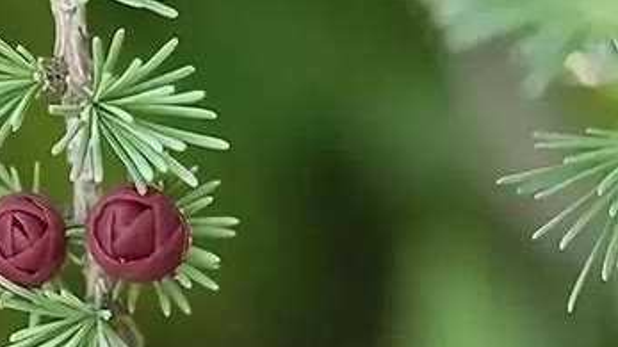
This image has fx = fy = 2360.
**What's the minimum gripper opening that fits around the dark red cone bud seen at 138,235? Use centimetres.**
1.0 centimeters

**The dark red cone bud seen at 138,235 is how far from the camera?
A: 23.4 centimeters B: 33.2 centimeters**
A

